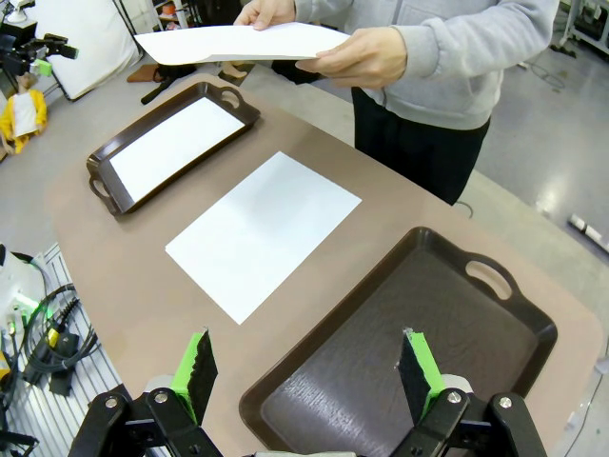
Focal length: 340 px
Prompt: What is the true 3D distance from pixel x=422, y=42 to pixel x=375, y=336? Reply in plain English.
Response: About 40 centimetres, straight-line.

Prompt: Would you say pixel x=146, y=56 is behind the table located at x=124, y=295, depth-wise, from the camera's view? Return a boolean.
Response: true

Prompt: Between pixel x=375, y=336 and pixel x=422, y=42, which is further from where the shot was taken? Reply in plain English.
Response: Farther: pixel x=375, y=336

